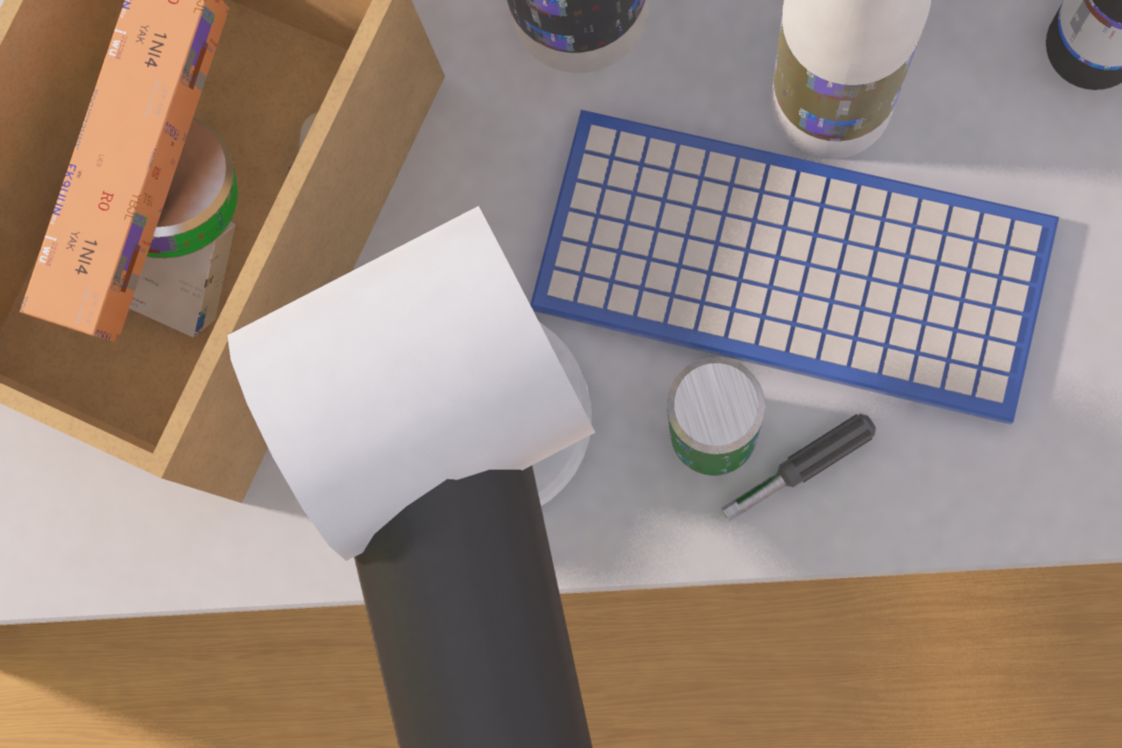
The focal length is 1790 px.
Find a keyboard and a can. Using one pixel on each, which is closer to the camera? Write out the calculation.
Keyboard: pixel (796, 265), depth ≈ 109.2 cm
Can: pixel (715, 415), depth ≈ 96.5 cm
Comparison: 96.5 < 109.2
Closer to the camera: can
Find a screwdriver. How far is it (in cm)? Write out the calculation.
Pixel: (807, 462)
Opposite edges: (725, 514), (872, 421)
Apparent size = √((872 − 725)² + (514 − 421)²) = 174 px
True size ≈ 10.5 cm
Depth = focal length × true size ÷ apparent size = 1790 × 10.5 ÷ 174 = 108.0 cm
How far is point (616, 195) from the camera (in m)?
1.11
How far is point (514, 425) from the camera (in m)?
0.65
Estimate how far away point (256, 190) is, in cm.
114.0
